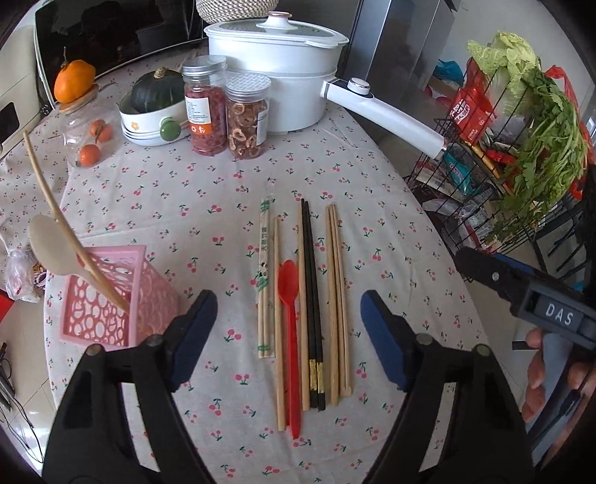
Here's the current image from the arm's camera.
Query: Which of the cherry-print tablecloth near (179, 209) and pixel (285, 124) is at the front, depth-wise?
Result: the cherry-print tablecloth near (179, 209)
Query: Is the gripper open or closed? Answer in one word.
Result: Open
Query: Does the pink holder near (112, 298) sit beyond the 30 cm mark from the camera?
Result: no
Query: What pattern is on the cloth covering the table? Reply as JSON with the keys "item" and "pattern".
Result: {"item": "tablecloth", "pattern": "small red cherries with green leaves on white"}
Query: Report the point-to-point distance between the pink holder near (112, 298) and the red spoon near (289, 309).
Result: 16.4 cm
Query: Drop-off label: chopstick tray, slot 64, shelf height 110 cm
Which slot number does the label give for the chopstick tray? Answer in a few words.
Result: Slot 64
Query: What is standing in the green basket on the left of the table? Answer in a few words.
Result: The basket is pink; wooden utensils
